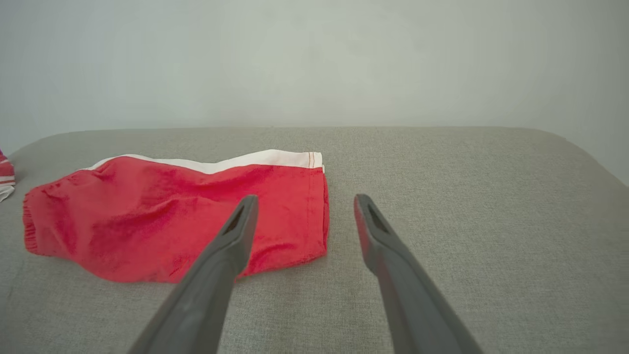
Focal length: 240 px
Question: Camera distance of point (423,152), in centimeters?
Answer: Looking through the camera, point (423,152) is about 33.4 cm away.

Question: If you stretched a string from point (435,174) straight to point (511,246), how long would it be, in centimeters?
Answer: Straight-line distance, point (435,174) to point (511,246): 10.6 cm.

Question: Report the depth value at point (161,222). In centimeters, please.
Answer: The camera is separated from point (161,222) by 21.5 cm.

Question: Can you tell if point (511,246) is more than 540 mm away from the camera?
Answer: No

